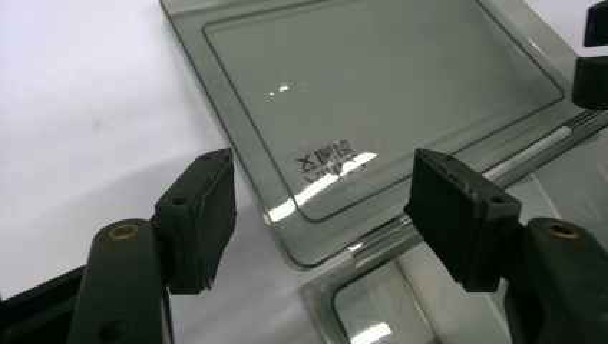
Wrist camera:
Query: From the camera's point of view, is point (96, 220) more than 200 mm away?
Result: no
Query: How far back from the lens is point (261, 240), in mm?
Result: ~128 mm
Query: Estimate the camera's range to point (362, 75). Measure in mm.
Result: ~162 mm
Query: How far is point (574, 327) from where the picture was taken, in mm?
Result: ~48 mm
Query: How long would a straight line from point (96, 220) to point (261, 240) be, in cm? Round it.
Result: ~6 cm
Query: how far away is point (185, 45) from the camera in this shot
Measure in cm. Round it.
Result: ~14 cm
